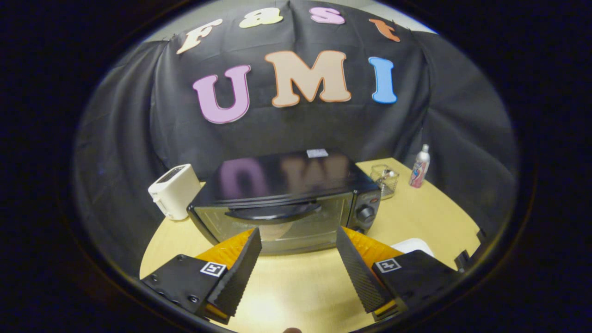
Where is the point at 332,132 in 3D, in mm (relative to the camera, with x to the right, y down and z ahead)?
(153, -208, 660)

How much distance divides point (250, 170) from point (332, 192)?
0.178 metres

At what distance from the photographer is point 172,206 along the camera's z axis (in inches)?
14.34

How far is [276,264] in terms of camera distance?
0.901 feet

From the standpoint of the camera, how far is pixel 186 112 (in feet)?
1.778

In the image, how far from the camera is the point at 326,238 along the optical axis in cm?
27.2

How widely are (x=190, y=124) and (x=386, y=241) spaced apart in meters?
0.938

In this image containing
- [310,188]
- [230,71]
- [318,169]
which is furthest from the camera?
[230,71]

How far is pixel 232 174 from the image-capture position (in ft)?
0.982

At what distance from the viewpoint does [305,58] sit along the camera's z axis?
460 mm

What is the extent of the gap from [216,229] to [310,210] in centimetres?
17.9

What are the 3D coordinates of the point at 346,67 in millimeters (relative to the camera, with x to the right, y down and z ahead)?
(210, -534, 491)

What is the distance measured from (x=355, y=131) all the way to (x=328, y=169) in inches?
19.38

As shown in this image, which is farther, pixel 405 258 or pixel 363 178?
pixel 363 178

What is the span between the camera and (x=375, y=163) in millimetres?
718

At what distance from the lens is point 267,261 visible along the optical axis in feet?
0.929

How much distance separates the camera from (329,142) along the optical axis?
686 mm

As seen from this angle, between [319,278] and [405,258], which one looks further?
[319,278]

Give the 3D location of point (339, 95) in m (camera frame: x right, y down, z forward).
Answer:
(0.173, -0.382, 0.565)

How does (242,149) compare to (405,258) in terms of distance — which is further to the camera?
(242,149)

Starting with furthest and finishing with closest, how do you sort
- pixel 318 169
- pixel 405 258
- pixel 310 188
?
pixel 318 169 > pixel 310 188 > pixel 405 258

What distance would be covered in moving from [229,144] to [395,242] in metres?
0.764

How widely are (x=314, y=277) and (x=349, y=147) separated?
0.647 metres
